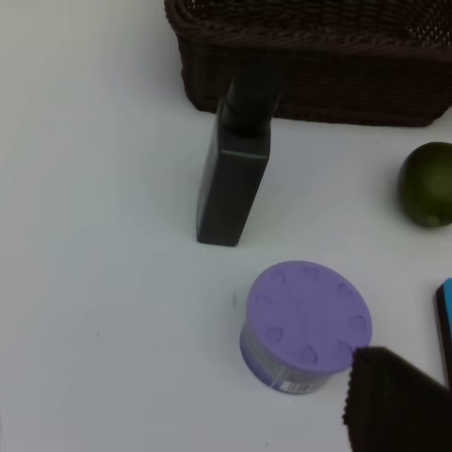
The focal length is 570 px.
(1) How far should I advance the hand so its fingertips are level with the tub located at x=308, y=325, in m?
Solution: Roughly 0.194 m.
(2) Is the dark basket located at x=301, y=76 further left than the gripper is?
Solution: no
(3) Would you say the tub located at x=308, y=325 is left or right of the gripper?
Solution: Hmm, right.
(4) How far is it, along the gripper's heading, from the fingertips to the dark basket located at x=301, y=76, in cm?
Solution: Around 38.3 cm to go.
